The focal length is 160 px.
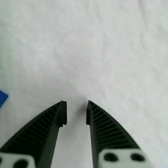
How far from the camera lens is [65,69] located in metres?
0.139

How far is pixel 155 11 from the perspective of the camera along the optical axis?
5.16 inches

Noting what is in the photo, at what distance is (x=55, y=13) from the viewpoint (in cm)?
13.2

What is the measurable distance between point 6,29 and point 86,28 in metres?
0.070

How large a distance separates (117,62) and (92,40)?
2.8 cm

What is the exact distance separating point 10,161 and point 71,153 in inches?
3.43

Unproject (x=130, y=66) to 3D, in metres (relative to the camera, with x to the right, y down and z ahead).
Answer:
(0.039, -0.015, 0.134)

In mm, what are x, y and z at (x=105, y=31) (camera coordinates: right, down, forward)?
(18, -44, 134)

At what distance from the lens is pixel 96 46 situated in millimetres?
136

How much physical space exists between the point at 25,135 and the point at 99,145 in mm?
43

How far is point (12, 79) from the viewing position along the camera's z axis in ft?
0.460

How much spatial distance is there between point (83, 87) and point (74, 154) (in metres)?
0.065

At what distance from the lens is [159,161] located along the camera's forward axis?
0.478 feet

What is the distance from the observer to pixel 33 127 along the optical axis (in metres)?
0.096

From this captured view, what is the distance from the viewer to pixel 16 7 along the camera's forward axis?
0.132 meters

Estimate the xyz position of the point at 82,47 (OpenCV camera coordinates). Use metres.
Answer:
(-0.002, -0.031, 0.136)

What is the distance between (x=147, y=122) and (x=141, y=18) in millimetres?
86

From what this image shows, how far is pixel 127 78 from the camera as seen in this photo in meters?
0.136
